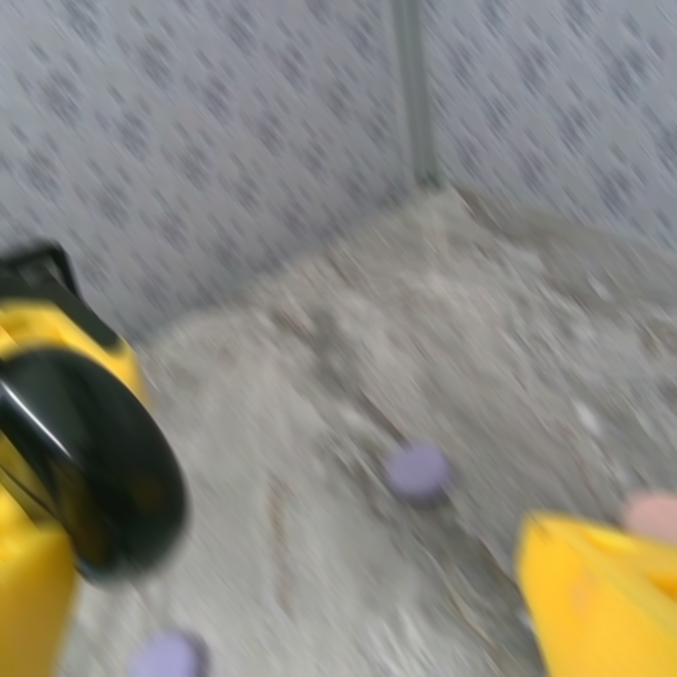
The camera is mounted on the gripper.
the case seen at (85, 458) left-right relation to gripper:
left
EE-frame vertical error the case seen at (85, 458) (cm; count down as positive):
-2
